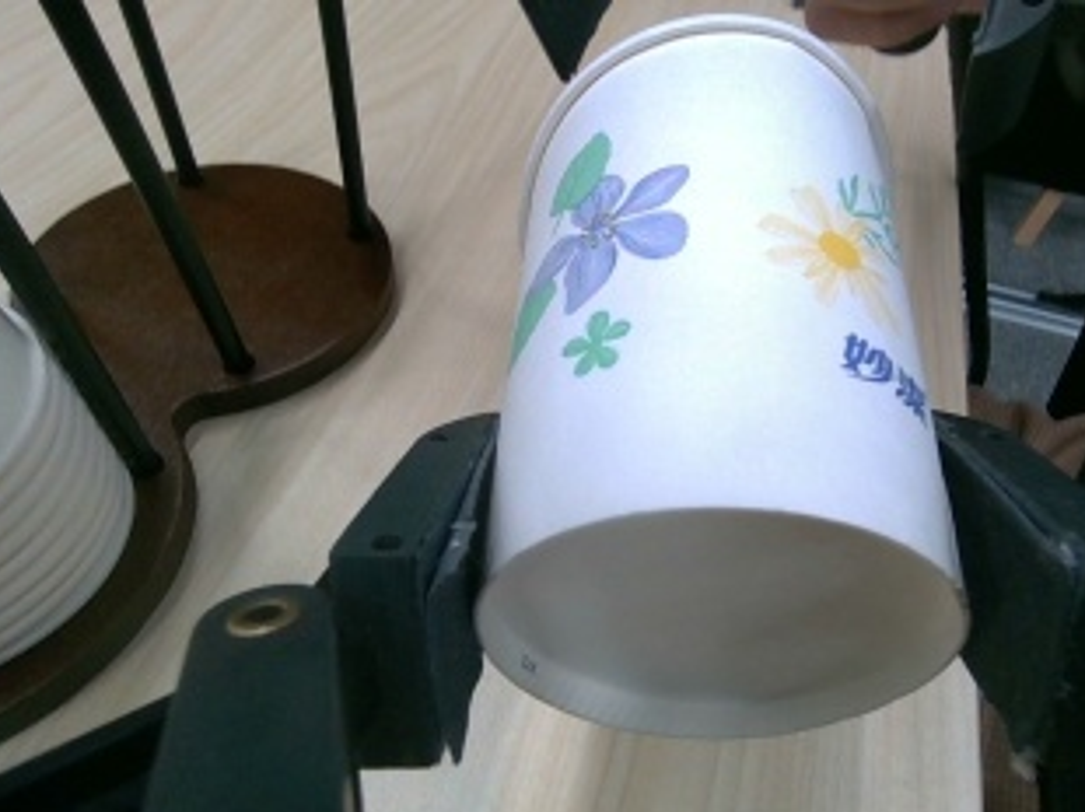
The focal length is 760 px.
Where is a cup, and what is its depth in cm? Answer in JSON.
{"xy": [719, 404], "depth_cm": 6.6}
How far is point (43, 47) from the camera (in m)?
0.317
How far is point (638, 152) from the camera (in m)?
0.085
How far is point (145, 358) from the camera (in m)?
0.208
